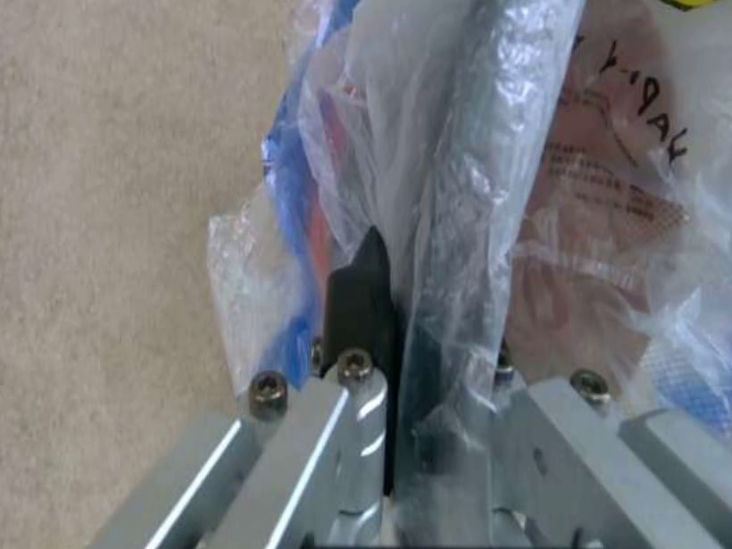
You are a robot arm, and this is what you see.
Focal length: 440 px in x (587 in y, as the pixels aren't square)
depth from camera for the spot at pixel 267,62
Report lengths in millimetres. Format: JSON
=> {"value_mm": 400}
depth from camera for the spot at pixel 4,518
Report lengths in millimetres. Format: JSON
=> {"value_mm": 354}
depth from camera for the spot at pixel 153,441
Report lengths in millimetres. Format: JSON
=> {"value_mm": 388}
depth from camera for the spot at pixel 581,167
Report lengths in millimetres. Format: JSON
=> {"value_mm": 212}
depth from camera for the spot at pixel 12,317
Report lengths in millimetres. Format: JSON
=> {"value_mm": 349}
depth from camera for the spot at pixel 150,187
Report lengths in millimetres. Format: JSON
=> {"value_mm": 376}
